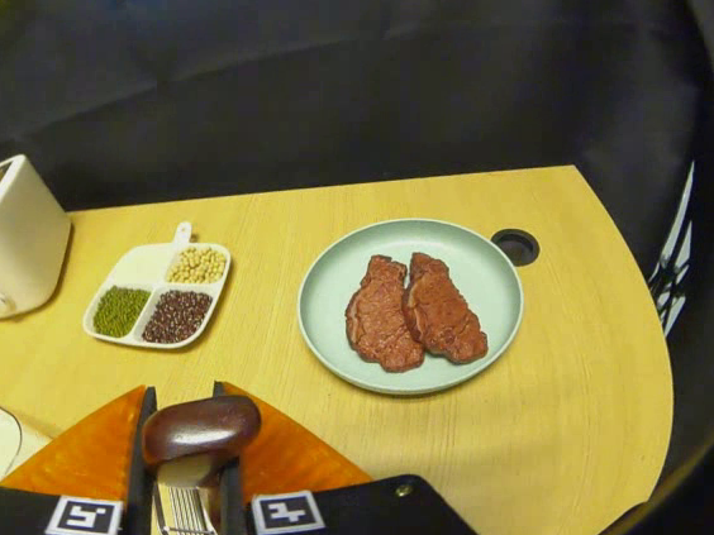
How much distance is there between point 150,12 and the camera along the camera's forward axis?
38.9 cm

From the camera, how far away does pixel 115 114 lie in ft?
1.62

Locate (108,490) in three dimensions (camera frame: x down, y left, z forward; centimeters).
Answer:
(6.0, 4.7, 6.6)

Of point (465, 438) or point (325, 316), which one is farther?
point (325, 316)

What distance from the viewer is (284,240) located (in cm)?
45.9

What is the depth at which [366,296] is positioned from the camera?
0.36 metres

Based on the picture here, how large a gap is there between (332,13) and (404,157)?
25.0 centimetres

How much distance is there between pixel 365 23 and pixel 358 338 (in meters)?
0.42

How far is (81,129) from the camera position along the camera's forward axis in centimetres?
50.2

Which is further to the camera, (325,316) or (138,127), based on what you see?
(138,127)

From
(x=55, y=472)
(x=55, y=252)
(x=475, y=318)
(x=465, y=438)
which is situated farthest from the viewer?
(x=55, y=252)

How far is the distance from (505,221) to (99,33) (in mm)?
600

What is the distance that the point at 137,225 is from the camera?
514 mm

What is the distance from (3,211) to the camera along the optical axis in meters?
0.33

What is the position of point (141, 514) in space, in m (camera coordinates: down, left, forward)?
(0.062, 0.036, 0.063)

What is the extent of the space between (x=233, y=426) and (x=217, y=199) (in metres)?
0.50

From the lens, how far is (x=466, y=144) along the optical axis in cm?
57.2

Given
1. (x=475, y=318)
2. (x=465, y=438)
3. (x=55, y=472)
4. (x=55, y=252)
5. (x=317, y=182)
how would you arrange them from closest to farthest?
(x=55, y=472) < (x=465, y=438) < (x=475, y=318) < (x=55, y=252) < (x=317, y=182)

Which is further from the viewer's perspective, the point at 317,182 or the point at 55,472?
the point at 317,182

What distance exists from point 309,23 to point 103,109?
34.9cm

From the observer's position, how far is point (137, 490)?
0.07m

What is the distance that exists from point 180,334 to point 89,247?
0.879ft

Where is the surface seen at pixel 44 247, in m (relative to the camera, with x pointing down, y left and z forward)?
(-0.021, 0.400, 0.418)
